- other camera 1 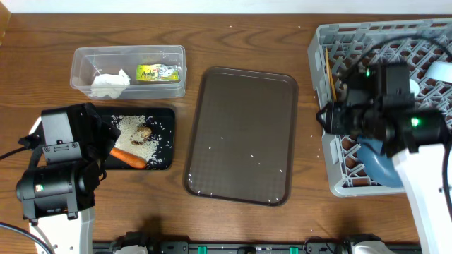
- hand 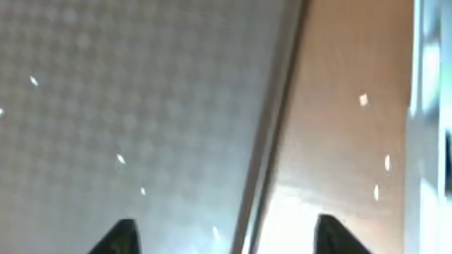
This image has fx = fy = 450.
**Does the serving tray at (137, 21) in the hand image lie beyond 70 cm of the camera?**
No

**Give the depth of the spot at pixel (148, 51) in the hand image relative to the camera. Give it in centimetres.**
34.7 cm, roughly.

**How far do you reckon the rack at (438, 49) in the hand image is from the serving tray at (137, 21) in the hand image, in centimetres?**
It's about 22.5 cm.

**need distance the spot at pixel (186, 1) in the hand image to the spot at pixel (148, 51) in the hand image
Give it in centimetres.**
Estimated: 4.8 cm.

